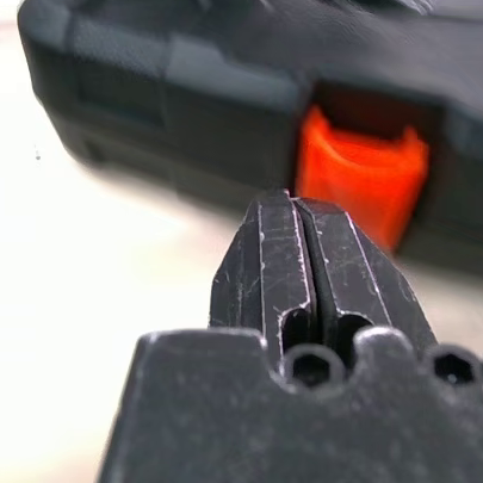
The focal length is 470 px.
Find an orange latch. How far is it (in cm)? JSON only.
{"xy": [369, 175], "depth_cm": 11.6}
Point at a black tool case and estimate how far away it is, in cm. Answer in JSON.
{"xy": [184, 76], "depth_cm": 12.7}
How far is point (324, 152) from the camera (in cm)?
11.9
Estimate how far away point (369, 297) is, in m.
0.064
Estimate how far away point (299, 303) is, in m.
0.062
